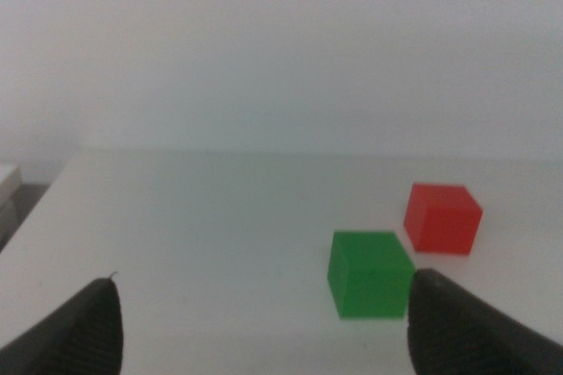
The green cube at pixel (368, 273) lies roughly 24.0 cm from the fingertips.
